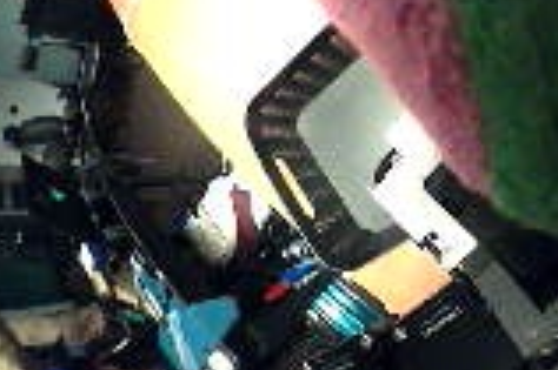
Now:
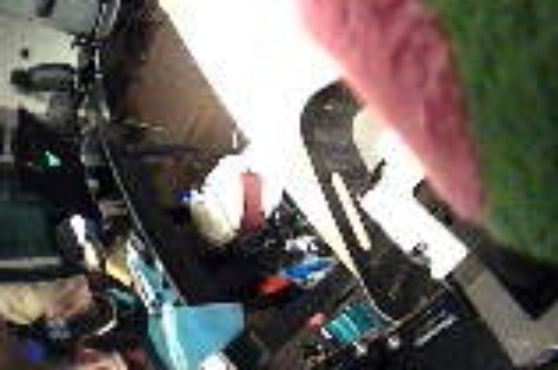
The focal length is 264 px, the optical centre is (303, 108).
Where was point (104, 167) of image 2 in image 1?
[103, 199]
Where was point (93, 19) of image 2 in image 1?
[76, 70]
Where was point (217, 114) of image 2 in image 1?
[200, 144]
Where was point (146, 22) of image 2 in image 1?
[125, 66]
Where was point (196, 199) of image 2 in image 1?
[193, 223]
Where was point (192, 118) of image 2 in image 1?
[178, 152]
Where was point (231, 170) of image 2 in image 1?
[220, 191]
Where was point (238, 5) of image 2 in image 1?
[201, 40]
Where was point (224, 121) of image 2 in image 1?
[207, 149]
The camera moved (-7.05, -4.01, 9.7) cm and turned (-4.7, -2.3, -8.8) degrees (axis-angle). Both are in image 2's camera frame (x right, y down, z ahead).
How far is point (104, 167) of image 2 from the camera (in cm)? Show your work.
In image 1: (103, 199)
Lens distortion: too large to triangulate
Estimated depth ≈ 76.4 cm
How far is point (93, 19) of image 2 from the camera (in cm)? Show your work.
In image 1: (76, 70)
Lens distortion: too large to triangulate
Estimated depth ≈ 258.5 cm
